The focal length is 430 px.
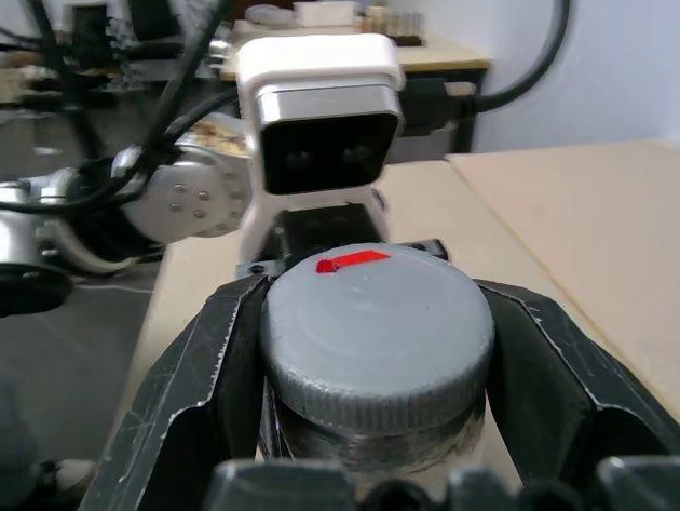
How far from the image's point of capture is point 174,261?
439 millimetres

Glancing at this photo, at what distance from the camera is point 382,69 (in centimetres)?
12.1

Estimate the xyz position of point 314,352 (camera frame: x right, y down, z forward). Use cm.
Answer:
(-0.4, 1.7, 7.5)

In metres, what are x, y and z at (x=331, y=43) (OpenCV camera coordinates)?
(-0.002, -0.062, 0.124)

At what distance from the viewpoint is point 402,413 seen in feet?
0.230

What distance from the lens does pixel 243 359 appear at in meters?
0.072

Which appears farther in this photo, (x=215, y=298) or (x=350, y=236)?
(x=350, y=236)

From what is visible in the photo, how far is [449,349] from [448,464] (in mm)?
23

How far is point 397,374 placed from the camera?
7.2 cm

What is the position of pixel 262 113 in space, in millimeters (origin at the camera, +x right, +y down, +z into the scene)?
(-21, -39, 116)

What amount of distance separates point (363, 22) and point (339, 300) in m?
1.455

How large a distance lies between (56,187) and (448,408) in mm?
240

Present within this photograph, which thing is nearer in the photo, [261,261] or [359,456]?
[359,456]

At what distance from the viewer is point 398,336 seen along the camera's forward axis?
7.9 centimetres

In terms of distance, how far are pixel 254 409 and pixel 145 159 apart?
15.8 cm

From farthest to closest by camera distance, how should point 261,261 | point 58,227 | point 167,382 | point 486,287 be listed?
1. point 58,227
2. point 261,261
3. point 486,287
4. point 167,382

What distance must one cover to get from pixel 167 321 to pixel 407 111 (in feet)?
1.001

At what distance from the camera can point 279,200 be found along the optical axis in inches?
6.09

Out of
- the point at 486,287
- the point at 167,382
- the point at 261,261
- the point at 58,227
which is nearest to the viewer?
the point at 167,382

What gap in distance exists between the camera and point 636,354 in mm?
339

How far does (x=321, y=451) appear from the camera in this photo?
76 millimetres

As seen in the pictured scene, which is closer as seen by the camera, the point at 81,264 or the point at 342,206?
the point at 342,206

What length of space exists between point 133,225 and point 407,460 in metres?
0.211
